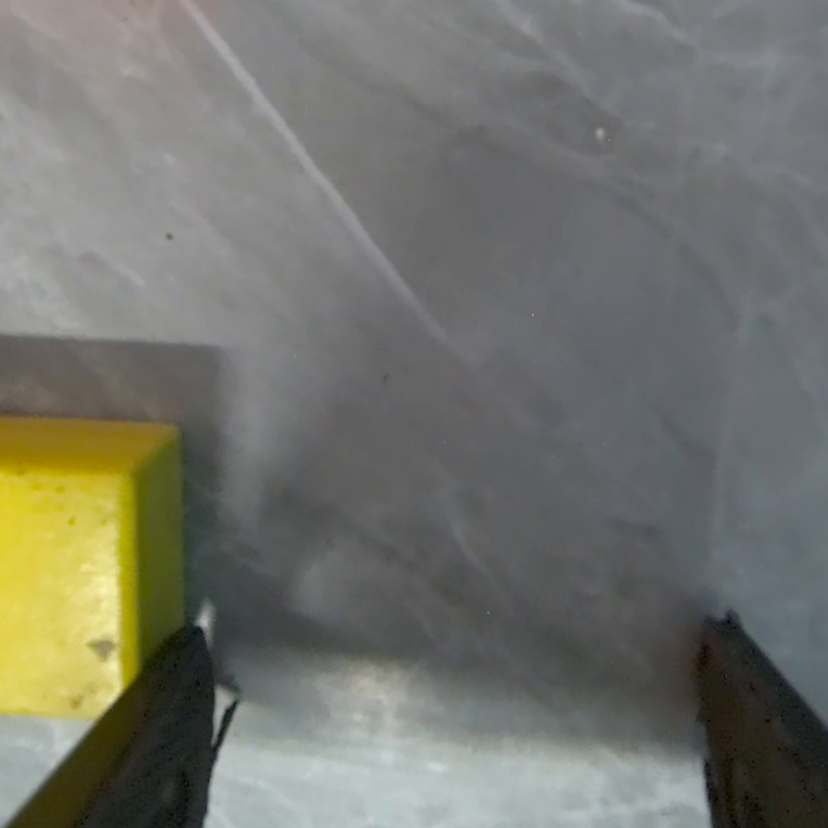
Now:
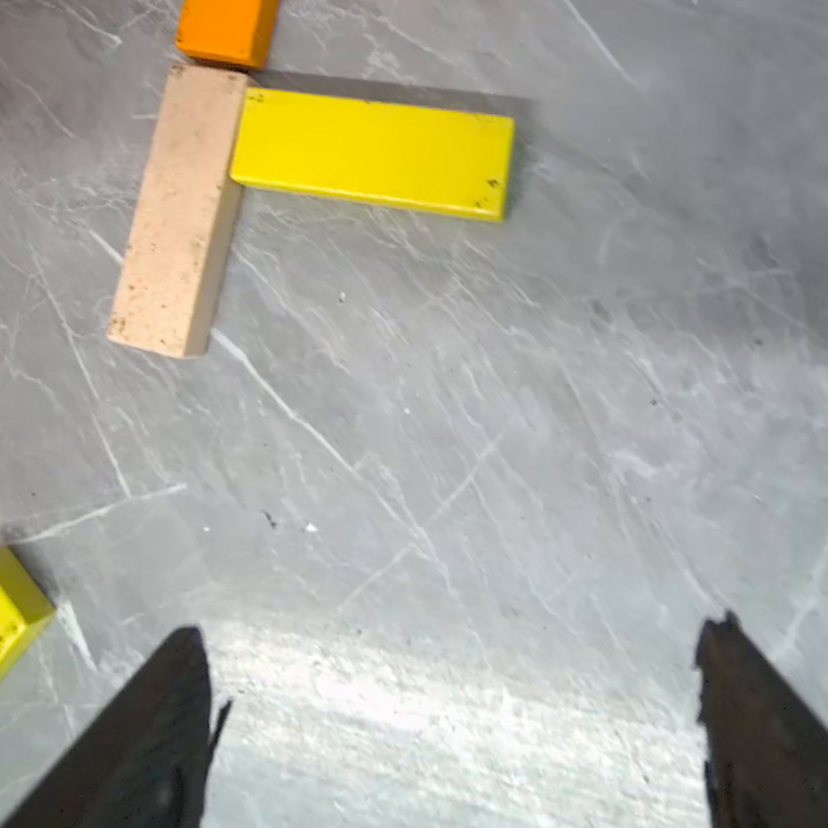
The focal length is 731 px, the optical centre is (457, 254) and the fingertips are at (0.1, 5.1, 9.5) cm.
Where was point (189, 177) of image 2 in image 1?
out of view
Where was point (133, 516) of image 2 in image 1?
out of view
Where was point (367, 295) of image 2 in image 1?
out of view
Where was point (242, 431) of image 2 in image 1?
out of view
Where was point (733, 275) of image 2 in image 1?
[671, 781]
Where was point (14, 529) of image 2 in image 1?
out of view
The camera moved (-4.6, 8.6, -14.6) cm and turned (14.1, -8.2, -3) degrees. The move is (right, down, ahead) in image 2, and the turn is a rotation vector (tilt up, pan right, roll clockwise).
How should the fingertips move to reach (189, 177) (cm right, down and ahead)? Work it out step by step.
In image 1: out of view, so can't triangulate
Depth by eye ≈ 24.5 cm
Right of the camera ≈ -9.0 cm
Down from the camera ≈ -2.4 cm
From the fingertips = (right, down, depth) - fingertips = (-9.0, -2.4, 24.5) - (0.1, 5.1, 9.5) = (-9.1, -7.5, 15.0) cm
Would the fingertips close on that exact spot? no
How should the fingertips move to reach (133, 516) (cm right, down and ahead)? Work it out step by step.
In image 1: out of view, so can't triangulate
Depth by eye ≈ 24.9 cm
Right of the camera ≈ -11.0 cm
Down from the camera ≈ 8.3 cm
From the fingertips = (right, down, depth) - fingertips = (-11.0, 8.3, 24.9) - (0.1, 5.1, 9.5) = (-11.1, 3.2, 15.4) cm
Would the fingertips close on that exact spot? no
